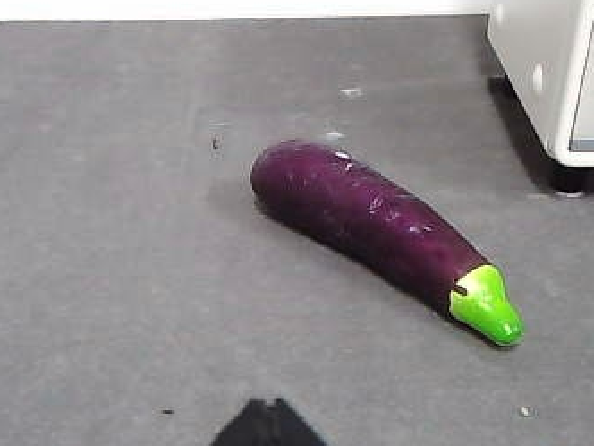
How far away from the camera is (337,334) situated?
0.340m

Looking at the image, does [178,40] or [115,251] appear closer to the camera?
[115,251]

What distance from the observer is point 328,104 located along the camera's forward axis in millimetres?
561

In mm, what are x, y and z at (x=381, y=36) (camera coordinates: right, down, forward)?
(71, -155, 692)

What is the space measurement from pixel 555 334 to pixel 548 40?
0.171 metres

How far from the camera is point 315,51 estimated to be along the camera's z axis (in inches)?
26.02

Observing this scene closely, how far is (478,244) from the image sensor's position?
0.402m

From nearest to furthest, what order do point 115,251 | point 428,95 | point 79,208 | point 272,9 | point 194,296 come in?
point 194,296, point 115,251, point 79,208, point 428,95, point 272,9

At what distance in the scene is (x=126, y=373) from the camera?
31.7 centimetres

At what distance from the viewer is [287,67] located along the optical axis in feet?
2.058

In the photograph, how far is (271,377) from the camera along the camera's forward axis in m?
0.316

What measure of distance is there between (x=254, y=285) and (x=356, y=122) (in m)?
0.199

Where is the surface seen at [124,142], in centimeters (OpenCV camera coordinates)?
(-10.8, -5.0, 50.8)

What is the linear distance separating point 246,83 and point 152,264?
0.812ft

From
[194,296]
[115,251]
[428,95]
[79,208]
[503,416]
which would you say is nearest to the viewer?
[503,416]

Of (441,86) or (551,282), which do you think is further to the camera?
(441,86)

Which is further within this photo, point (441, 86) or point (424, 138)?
point (441, 86)

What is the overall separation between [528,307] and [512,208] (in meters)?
0.088

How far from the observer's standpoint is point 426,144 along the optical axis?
0.504 metres

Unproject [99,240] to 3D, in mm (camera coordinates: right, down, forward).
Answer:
(-100, 9, 405)

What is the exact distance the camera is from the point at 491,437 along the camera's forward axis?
28.8cm

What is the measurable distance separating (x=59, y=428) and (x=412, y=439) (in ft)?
0.419

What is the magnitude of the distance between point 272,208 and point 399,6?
39.5cm
